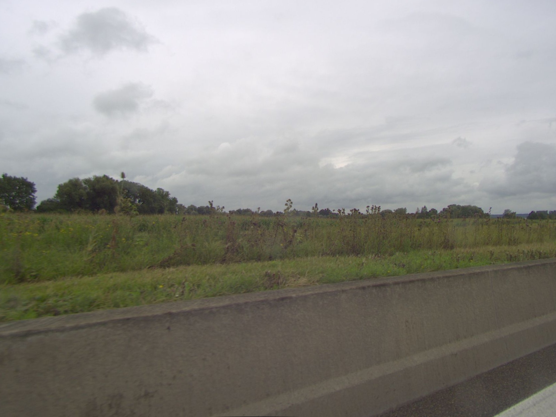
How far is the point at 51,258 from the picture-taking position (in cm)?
317

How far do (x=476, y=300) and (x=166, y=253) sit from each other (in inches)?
128

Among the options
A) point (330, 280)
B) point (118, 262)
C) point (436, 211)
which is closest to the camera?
point (330, 280)

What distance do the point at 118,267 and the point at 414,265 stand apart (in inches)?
116

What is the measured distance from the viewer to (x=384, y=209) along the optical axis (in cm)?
679

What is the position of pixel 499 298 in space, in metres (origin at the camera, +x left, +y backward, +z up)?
(-2.40, -3.86, -0.94)

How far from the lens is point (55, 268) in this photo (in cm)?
295

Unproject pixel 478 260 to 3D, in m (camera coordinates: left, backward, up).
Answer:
(-2.71, -4.79, -0.67)

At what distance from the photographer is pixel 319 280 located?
9.17ft

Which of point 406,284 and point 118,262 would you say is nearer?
point 406,284

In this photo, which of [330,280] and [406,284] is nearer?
[330,280]

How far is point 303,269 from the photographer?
10.4 ft

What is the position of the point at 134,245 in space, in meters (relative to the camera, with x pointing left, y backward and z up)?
(1.73, -4.00, -0.42)

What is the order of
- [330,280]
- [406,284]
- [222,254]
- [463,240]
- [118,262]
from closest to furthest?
[330,280]
[406,284]
[118,262]
[222,254]
[463,240]

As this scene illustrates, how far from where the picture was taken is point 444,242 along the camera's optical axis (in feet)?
20.8

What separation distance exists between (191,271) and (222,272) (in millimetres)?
273

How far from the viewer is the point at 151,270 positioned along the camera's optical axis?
3.23 meters

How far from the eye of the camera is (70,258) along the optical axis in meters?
3.19

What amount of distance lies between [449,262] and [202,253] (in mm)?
2758

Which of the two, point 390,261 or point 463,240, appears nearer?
point 390,261

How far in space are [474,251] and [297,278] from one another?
145 inches

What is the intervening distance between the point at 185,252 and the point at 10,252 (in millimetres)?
1605

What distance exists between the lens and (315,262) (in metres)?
3.72
